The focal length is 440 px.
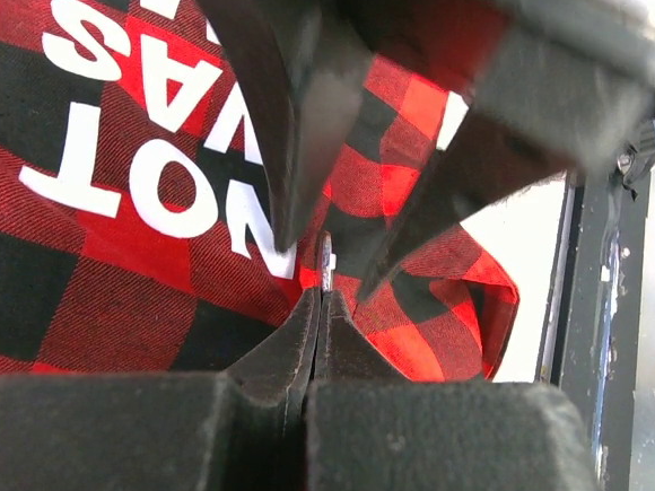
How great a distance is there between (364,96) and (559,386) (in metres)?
0.273

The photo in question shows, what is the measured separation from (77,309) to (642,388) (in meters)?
0.494

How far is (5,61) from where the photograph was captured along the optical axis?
156 mm

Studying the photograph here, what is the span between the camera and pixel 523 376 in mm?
317

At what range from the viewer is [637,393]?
1.356 feet

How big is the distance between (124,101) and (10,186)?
0.174 ft

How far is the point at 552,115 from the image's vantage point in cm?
6.1

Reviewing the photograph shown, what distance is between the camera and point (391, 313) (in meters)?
0.221

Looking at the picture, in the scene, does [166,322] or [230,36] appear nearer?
[230,36]

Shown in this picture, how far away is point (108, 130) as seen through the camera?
0.171 metres

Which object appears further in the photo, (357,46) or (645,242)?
(645,242)

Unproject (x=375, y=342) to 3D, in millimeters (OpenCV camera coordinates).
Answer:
(23, 46, 211)

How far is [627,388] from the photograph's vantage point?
0.402 meters

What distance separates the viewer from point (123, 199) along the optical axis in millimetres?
168

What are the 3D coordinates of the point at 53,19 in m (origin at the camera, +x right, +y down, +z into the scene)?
(-0.101, -0.084, 0.165)

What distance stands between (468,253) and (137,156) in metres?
0.165

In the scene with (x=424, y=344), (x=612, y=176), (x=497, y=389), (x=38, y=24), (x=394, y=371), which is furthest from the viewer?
(x=612, y=176)

